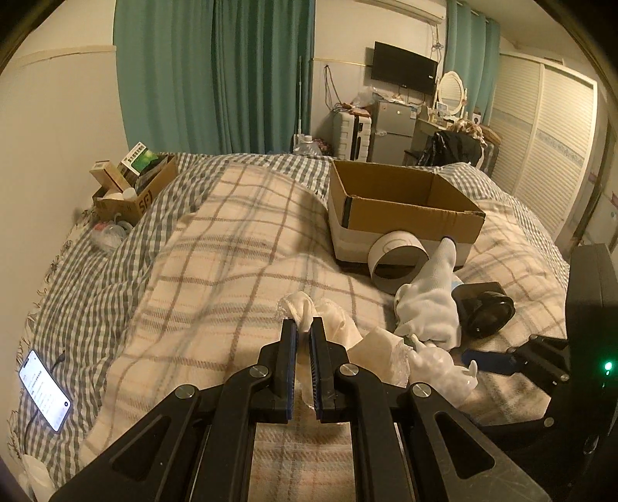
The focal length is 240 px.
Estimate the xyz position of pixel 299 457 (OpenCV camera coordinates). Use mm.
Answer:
(0, 109, 103)

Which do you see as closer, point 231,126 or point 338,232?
point 338,232

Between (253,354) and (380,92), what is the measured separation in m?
2.544

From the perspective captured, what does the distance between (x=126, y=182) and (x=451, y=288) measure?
0.652 m

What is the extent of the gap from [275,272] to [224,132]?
2.302m

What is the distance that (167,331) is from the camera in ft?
0.663

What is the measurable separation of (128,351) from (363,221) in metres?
0.292

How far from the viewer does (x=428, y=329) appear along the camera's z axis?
0.187 m

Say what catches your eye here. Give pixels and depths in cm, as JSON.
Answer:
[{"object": "bed", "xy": [240, 239], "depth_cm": 27.6}]

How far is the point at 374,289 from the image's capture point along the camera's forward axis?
27.4 cm

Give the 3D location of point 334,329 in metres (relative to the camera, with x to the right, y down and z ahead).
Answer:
(0.021, 0.039, 0.137)

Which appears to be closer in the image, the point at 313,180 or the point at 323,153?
the point at 313,180

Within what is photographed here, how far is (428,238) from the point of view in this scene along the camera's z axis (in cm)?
28.2

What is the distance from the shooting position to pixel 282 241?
0.957 ft

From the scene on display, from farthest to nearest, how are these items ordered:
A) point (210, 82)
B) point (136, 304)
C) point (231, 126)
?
1. point (231, 126)
2. point (210, 82)
3. point (136, 304)

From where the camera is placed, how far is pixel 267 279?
23.0 cm

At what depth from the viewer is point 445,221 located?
0.267 meters

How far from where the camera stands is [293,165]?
0.515m
